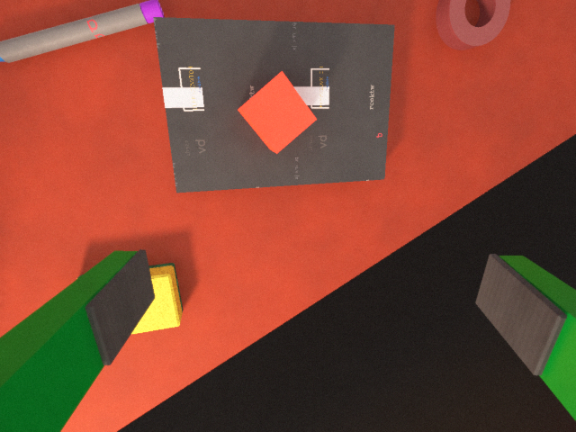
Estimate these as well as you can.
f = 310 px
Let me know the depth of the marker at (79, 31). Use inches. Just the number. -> 9.2
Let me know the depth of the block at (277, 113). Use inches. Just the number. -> 9.2
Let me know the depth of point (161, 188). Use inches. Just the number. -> 11.5
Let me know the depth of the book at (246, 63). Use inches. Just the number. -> 10.0
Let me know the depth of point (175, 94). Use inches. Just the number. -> 9.8
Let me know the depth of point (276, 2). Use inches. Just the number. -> 10.5
